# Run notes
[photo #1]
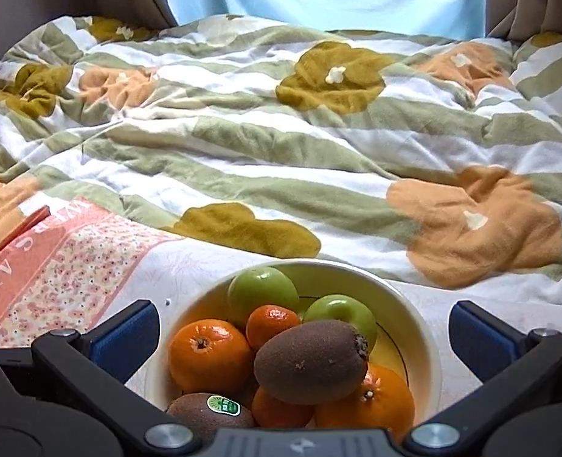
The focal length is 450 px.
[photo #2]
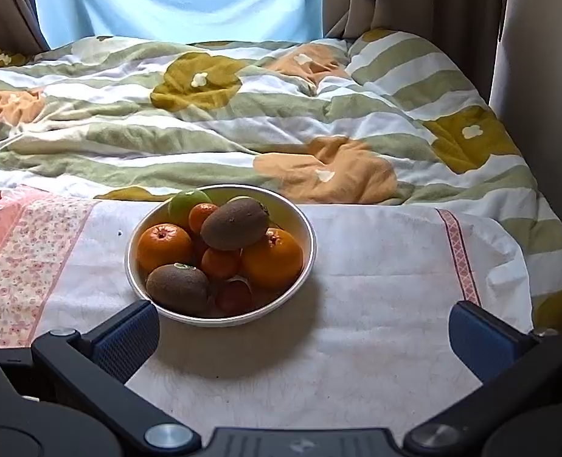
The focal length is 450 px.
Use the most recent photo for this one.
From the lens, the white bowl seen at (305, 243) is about 48.4 cm away.
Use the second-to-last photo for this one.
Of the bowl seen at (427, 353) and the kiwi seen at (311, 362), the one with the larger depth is the bowl.
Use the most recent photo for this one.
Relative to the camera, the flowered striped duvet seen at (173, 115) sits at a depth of 107.6 cm.
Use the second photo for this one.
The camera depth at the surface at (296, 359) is 40.9 cm.
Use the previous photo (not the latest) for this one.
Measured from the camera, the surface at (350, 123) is 84.5 cm away.
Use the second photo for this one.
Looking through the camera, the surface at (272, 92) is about 103.5 cm away.
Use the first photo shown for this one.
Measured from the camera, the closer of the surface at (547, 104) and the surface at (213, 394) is the surface at (213, 394).
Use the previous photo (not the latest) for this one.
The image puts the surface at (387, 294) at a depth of 32.9 cm.
